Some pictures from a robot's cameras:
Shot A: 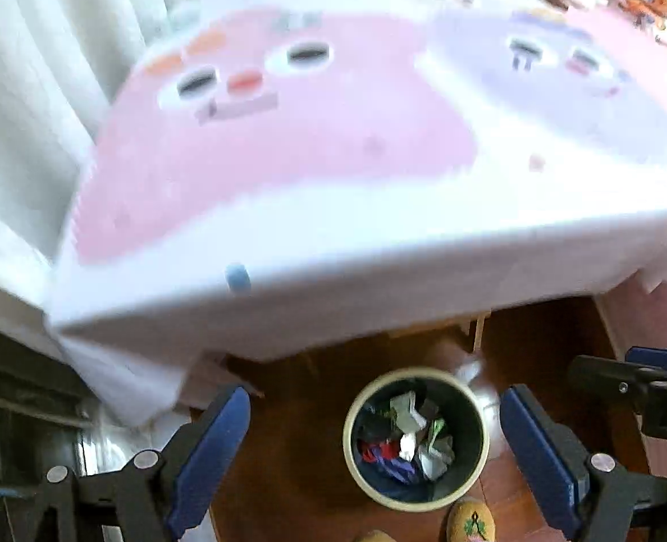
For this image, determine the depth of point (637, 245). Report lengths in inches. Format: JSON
{"estimate_in": 9.0}

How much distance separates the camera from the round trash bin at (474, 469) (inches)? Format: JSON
{"estimate_in": 18.4}

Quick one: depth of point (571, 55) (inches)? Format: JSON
{"estimate_in": 12.0}

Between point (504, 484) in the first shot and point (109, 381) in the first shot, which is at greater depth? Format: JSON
{"estimate": "point (504, 484) in the first shot"}

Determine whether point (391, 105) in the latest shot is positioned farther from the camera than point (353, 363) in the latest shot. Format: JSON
{"estimate": false}

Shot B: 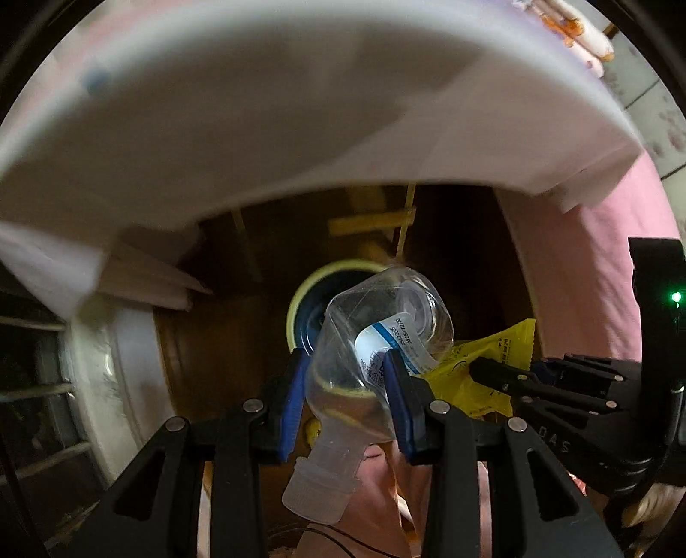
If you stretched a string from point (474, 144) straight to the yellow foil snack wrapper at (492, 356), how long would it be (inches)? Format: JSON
{"estimate_in": 5.8}

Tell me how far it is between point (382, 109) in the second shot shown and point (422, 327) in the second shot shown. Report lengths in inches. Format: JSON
{"estimate_in": 4.4}

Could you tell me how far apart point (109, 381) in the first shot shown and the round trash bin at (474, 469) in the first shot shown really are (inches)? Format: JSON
{"estimate_in": 20.7}

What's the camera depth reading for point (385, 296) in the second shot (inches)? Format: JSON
{"estimate_in": 4.7}

